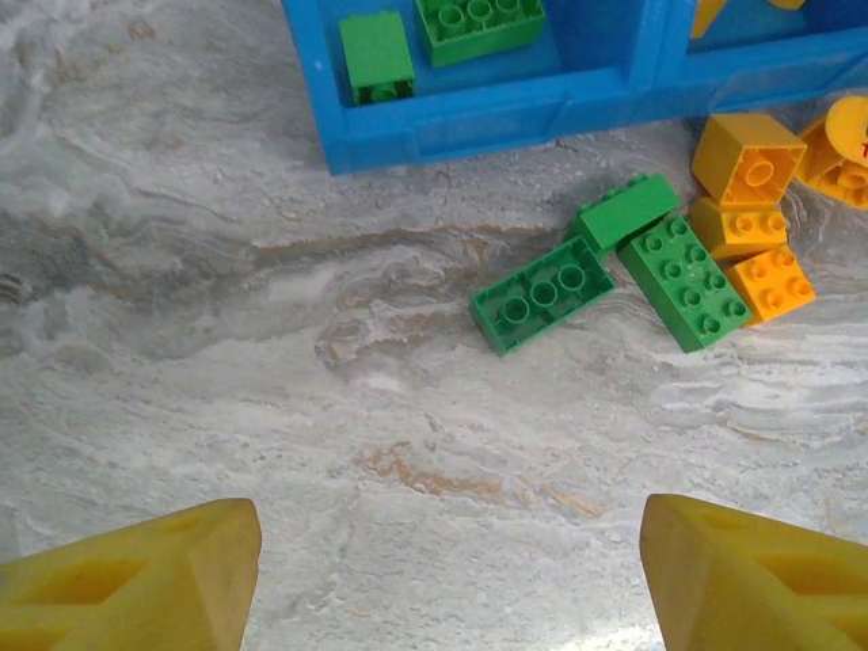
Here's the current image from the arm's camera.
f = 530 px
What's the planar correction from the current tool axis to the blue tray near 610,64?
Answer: 0.077 metres to the right; 0.076 metres up
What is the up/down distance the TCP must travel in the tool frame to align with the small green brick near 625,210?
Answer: 0.012 metres up
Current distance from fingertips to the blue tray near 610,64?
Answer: 0.238 metres
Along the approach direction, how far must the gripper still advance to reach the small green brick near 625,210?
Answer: 0.185 metres
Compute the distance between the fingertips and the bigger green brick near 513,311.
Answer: 0.175 metres
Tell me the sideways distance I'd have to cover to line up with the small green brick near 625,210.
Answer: 0.085 metres to the right
